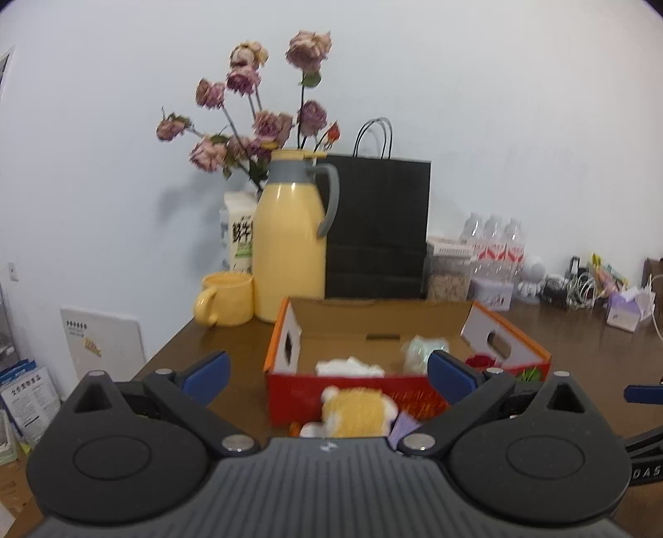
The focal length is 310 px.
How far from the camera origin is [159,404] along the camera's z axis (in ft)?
0.247

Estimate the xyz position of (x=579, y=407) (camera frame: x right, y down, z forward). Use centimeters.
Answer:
(7.5, 3.9, 6.3)

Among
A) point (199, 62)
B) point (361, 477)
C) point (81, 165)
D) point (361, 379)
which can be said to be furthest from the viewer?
point (81, 165)

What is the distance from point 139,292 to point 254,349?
23.85 inches

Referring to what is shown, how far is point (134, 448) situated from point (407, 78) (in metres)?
0.865

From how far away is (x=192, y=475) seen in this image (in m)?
0.046

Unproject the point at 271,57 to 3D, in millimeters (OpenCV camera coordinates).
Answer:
(-154, -581, 659)

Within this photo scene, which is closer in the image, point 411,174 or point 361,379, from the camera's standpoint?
point 361,379

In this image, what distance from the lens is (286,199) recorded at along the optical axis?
51.4 centimetres

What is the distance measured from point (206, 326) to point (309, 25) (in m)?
0.792

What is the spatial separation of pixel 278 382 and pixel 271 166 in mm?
396

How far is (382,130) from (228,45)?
1.635 feet

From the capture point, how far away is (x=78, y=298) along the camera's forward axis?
84.0 centimetres

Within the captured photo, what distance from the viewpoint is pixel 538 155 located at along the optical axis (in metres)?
0.699

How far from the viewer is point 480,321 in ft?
1.535

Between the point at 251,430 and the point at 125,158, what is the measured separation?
33.83 inches

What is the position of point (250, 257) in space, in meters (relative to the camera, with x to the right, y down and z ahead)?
(-0.161, -0.040, 0.615)

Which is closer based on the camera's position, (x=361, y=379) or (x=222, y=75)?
(x=361, y=379)

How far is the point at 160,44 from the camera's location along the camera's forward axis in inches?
24.90

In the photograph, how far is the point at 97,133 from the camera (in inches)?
27.64

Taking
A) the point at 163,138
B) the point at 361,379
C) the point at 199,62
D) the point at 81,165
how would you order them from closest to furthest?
the point at 361,379 → the point at 163,138 → the point at 199,62 → the point at 81,165

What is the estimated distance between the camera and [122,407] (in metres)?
0.066
